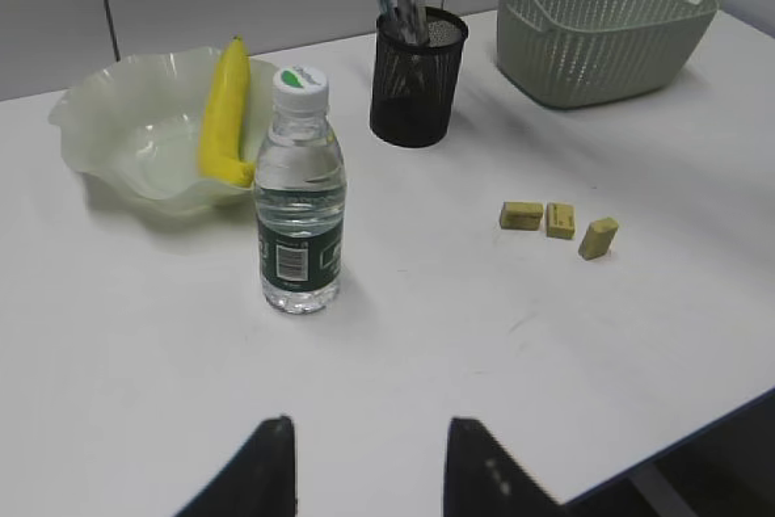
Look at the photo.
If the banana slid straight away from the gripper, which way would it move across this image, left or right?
left
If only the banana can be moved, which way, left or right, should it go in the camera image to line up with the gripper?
right
